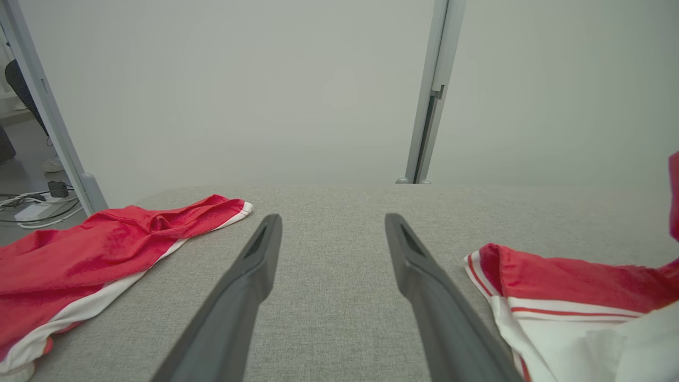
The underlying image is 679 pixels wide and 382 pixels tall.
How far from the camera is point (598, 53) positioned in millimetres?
609

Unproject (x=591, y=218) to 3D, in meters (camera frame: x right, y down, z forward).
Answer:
(0.369, 0.021, 0.364)

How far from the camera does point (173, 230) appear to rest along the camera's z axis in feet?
0.946

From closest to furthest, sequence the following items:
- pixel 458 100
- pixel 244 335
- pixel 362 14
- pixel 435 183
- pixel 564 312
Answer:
pixel 244 335
pixel 564 312
pixel 362 14
pixel 458 100
pixel 435 183

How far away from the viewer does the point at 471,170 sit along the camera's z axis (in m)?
0.775

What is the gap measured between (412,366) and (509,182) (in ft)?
2.610

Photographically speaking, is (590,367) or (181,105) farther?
(181,105)

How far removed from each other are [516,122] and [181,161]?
37.74 inches

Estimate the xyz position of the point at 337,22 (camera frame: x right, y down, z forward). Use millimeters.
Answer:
(-4, -422, 592)

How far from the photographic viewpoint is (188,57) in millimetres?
618

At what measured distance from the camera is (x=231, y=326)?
0.198 ft

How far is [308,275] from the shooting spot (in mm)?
255

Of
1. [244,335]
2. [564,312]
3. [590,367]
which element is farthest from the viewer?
[564,312]

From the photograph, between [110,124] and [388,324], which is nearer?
[388,324]

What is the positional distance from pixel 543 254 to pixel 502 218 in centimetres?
7.5

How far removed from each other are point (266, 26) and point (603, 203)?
2.505ft

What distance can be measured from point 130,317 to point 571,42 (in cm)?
97.4

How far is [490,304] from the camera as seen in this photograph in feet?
0.746

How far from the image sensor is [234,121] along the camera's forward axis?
27.56 inches

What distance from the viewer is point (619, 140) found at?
724 mm

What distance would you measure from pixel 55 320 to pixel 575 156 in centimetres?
111.1

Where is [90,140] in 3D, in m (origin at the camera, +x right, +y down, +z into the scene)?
(-0.712, -0.183, 0.714)

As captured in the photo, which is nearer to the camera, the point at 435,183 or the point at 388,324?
the point at 388,324
